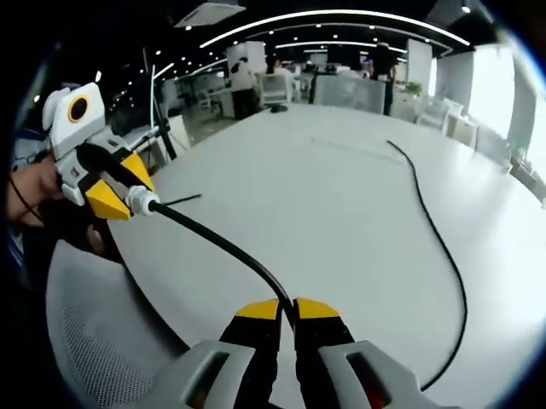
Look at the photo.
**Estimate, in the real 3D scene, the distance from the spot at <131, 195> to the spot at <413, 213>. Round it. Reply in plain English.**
The actual distance between the spot at <131, 195> and the spot at <413, 213> is close to 16 in.

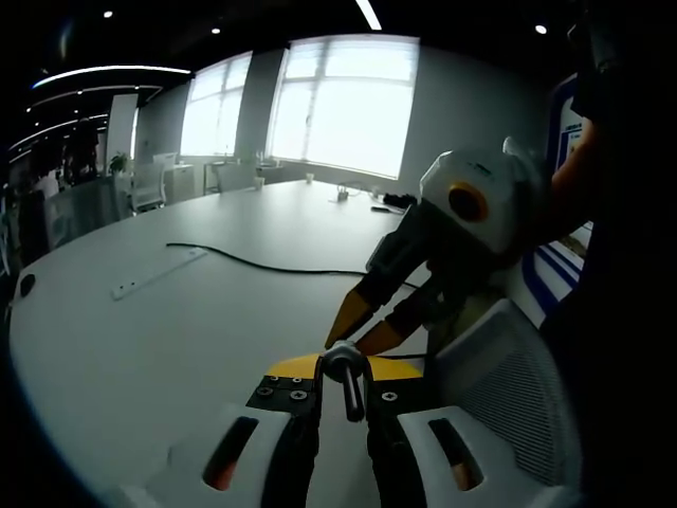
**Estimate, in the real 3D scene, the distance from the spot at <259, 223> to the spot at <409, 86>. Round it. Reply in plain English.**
The actual distance between the spot at <259, 223> and the spot at <409, 86> is close to 92 in.

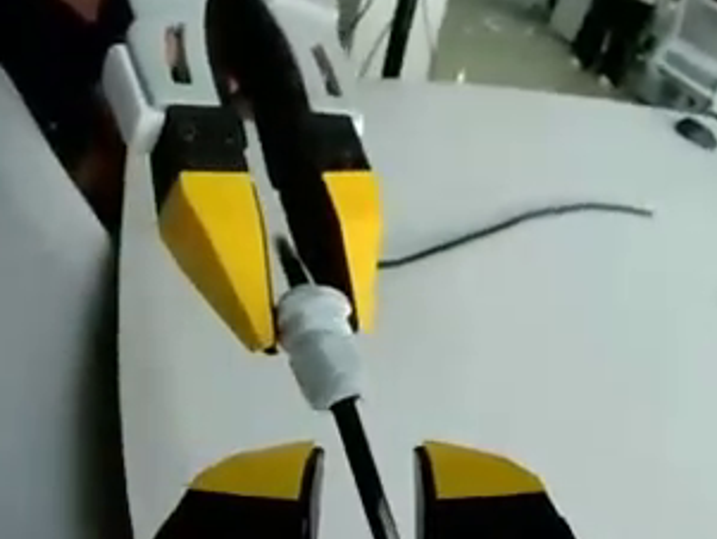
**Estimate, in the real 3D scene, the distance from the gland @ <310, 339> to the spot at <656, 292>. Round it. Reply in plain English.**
The actual distance between the gland @ <310, 339> and the spot at <656, 292> is close to 18 in.

